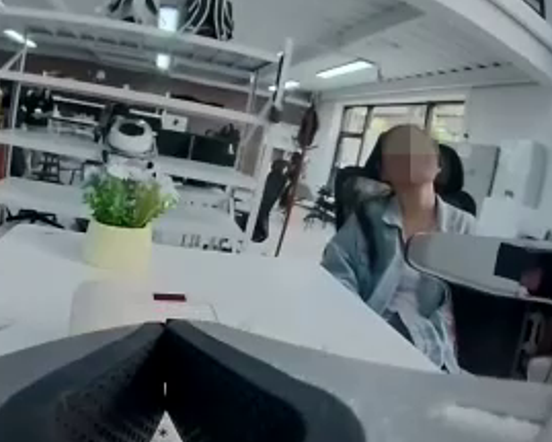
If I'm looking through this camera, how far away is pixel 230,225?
2.27 m
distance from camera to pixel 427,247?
0.22 m
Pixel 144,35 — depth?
1.55 m
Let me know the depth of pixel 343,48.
3.41 m
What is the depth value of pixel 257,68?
2.18 m
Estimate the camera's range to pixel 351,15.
2.87 m
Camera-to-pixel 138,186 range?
0.48 m
